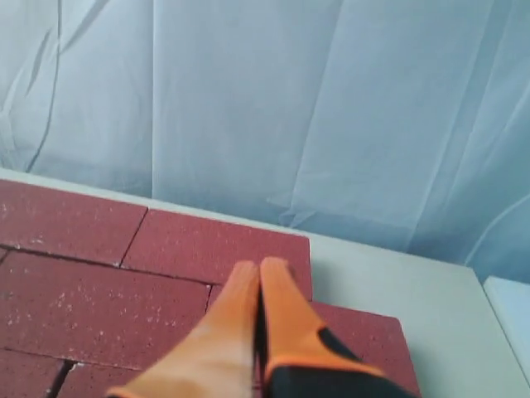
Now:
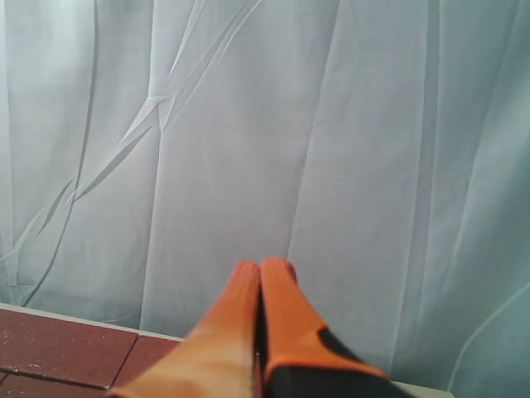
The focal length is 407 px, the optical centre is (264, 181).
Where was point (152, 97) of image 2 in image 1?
out of view
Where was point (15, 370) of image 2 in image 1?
[17, 246]
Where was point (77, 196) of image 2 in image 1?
[62, 49]
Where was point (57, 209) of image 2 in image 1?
[42, 66]
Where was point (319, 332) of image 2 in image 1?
on the gripper
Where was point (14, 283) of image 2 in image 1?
[12, 147]
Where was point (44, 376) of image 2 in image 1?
[49, 253]
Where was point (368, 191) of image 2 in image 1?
[415, 49]
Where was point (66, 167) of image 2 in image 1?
[43, 13]
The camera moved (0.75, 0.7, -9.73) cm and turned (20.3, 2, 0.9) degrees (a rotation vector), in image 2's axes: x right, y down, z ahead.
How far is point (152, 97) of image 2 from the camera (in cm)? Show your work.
In image 1: out of view, so can't triangulate
Depth by eye ≈ 67.5 cm
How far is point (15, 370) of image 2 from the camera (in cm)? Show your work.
In image 1: (17, 246)
Lens distortion: small
Corrected for the turn = (17, 246) rotated by (-20.3, -2, -0.9) degrees = (-36, 419)
Parallax in x = -36 - 15 = -51 px
Pixels from centre = -36 - 264 = -300 px
Depth = (focal length * move right - pixels from centre * move ahead) / parallax = (407 * 0.75 - (-300) * (-9.73)) / (-51) = (305.25 - 2919) / (-51) = -2613.75 / (-51) = 51.2 cm
